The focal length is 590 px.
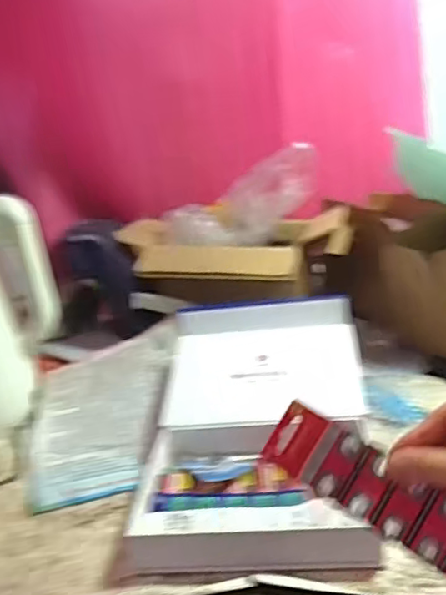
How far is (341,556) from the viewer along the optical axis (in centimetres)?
45.5

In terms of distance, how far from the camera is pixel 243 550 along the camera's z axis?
1.529 feet

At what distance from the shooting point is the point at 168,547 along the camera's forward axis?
47.6 cm

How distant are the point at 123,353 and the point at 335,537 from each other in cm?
41.7

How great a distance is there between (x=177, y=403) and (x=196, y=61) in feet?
1.638

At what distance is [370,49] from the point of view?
2.826 ft

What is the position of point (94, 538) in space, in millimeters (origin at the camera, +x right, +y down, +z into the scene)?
(-113, 212, 512)

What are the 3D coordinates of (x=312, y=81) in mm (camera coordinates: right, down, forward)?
(128, -309, 862)

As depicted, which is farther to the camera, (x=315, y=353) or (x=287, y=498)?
(x=315, y=353)

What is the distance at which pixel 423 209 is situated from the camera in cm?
82.2

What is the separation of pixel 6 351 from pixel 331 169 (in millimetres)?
532

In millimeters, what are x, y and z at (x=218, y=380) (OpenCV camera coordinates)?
(-5, 92, 646)

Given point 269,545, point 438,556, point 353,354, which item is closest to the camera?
point 438,556

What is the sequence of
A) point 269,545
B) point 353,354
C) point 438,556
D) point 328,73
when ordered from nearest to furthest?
point 438,556 < point 269,545 < point 353,354 < point 328,73

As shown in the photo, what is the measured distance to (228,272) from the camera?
76.9 centimetres

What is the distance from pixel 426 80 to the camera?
853 mm

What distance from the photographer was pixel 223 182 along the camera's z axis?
933mm

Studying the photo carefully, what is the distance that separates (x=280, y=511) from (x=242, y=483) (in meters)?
0.057

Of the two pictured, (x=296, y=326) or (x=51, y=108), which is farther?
(x=51, y=108)

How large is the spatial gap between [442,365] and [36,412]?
1.636ft

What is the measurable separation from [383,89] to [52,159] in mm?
515

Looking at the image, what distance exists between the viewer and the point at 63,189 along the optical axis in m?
0.965

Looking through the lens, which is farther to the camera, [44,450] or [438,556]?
[44,450]
